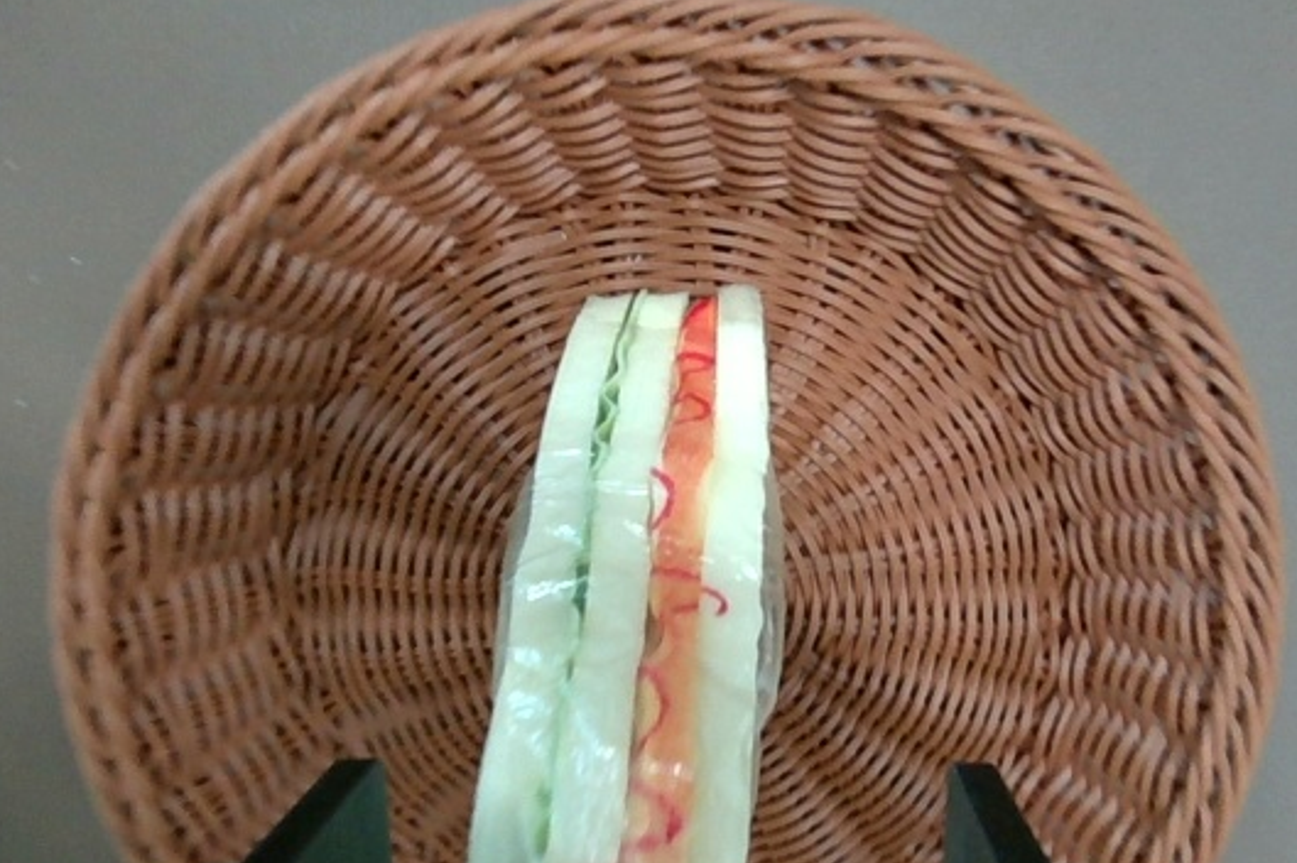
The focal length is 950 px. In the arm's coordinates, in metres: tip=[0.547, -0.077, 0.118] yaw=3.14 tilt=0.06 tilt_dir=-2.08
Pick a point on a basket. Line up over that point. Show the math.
Basket: pixel (1033, 462)
Going straight down, the gripper lands at: (674, 771)
Offset right in the image ≈ 0.097 m
Offset up in the image ≈ 0.042 m
Image right, in the arm's axes = (cos(yaw), sin(yaw)) = (cos(3.14), sin(3.14)) = (-1.000, 0.002)
Image up, in the arm's axes = (-sin(yaw), cos(yaw)) = (-0.002, -1.000)
Move = offset right * image right + offset up * image up = 0.097 * (-1.000, 0.002) + 0.042 * (-0.002, -1.000) = (-0.097, -0.042) m
New position = tip + move = (0.547, -0.077) + (-0.097, -0.042) = (0.450, -0.119) m
Distance to move = sqrt((-0.097)^2 + (-0.042)^2) = 0.106 m
Lined up before the move (within 0.02 m)? 0.106 >= 0.02, so no
